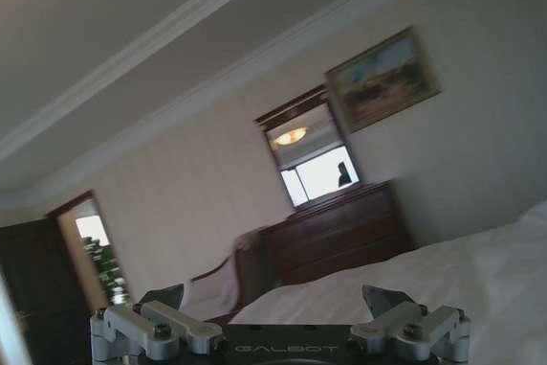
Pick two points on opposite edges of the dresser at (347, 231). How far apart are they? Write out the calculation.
Physical size ≈ 114.4 cm
Opposite edges: (271, 262), (399, 211)
Apparent size = √((399 - 271)² + (262 - 211)²) = 138 px
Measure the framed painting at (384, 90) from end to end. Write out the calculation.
Physical size ≈ 61.0 cm
Opposite edges: (365, 50), (395, 113)
Apparent size = √((395 - 365)² + (113 - 50)²) = 70 px
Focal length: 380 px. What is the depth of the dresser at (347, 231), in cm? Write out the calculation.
Depth = focal length × physical size / apparent size = 380 × 114.4 / 138 = 315.0 cm
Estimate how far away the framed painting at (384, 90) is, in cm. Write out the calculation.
Depth = focal length × physical size / apparent size = 380 × 61.0 / 70 = 331.1 cm
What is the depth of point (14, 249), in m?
4.439
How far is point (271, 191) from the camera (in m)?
3.744
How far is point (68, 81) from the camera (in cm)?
305.4
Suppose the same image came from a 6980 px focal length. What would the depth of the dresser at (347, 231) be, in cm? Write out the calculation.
Depth = focal length × physical size / apparent size = 6980 × 114.4 / 138 = 5786.3 cm
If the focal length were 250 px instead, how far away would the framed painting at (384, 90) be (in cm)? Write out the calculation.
Depth = focal length × physical size / apparent size = 250 × 61.0 / 70 = 217.9 cm
